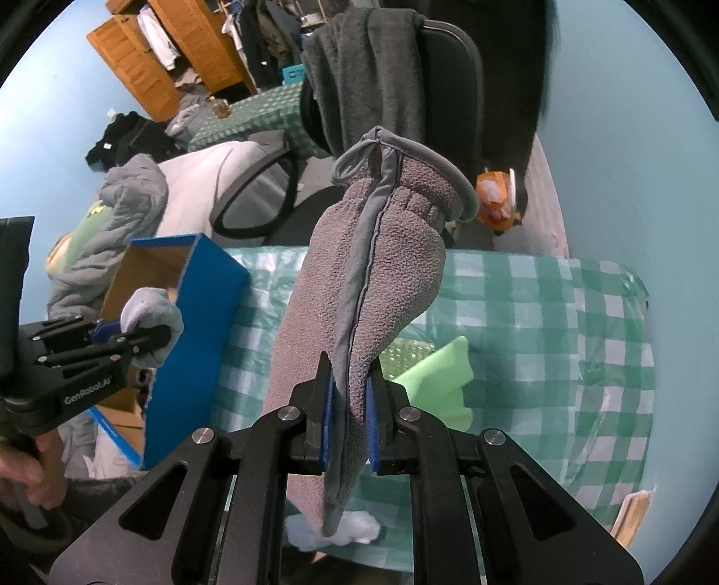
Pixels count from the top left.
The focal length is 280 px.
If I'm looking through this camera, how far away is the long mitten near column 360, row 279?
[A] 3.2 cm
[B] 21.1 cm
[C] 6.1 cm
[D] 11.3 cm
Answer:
D
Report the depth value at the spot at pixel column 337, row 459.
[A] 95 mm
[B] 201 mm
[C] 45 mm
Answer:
A
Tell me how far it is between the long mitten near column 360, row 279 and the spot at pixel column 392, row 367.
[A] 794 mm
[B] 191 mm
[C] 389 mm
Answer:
B
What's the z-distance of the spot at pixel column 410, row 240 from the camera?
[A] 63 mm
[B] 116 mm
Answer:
B
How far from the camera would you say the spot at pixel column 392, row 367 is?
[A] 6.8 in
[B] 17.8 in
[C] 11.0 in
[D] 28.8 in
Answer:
C
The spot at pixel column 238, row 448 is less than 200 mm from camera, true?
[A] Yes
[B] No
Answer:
A
